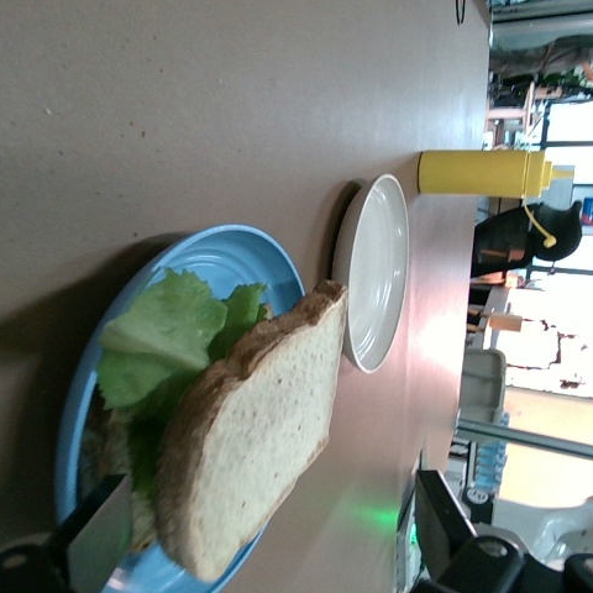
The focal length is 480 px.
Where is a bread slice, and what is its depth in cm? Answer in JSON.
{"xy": [248, 426], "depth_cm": 17.8}
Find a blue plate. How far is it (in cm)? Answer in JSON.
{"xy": [230, 256], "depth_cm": 27.1}
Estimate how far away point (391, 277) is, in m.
0.586
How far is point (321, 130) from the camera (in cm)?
38.7
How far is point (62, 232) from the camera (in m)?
0.184
